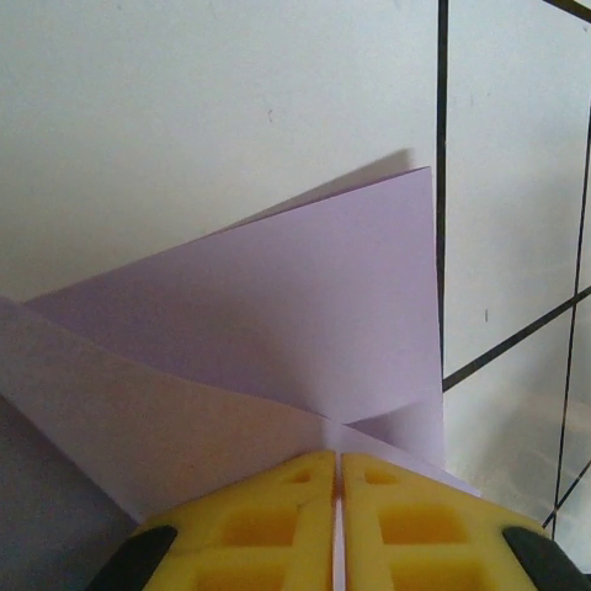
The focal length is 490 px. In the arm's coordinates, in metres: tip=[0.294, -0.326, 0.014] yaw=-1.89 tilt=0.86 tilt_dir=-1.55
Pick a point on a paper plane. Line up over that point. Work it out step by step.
Paper plane: at (282, 308)
Spot straight below the gripper: (319, 467)
Gap right in the image: about -0.009 m
Gap up in the image: about 0.034 m
Image right, in the arm's axes = (cos(yaw), sin(yaw)) = (cos(-1.89), sin(-1.89)) = (-0.314, -0.949)
Image up, in the arm's axes = (-sin(yaw), cos(yaw)) = (0.949, -0.314)
Move = gap right * image right + gap up * image up = -0.009 * (-0.314, -0.949) + 0.034 * (0.949, -0.314) = (0.035, -0.002) m
New position = tip + move = (0.294, -0.326) + (0.035, -0.002) = (0.329, -0.328) m
Length of the move = sqrt(0.035^2 + (-0.002)^2) = 0.035 m
Lined up already (within 0.02 m)? 0.035 >= 0.02, so no
